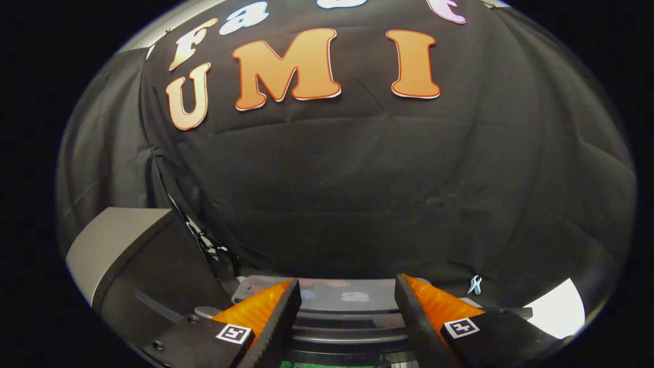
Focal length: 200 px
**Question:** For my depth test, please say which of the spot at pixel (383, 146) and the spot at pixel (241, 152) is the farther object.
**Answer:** The spot at pixel (241, 152) is farther.

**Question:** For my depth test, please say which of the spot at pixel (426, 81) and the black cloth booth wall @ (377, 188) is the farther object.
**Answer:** The black cloth booth wall @ (377, 188) is farther.

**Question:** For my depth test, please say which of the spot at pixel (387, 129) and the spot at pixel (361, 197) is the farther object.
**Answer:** The spot at pixel (361, 197) is farther.

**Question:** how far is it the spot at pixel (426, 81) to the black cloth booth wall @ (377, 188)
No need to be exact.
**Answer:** It's about 491 millimeters.

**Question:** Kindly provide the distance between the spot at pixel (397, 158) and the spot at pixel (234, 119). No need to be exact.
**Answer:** Estimated: 652 millimeters.

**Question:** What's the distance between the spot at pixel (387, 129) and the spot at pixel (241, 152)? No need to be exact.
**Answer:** Best guess: 574 millimeters.

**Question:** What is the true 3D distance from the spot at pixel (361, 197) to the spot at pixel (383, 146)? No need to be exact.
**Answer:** Around 242 millimeters, point to point.

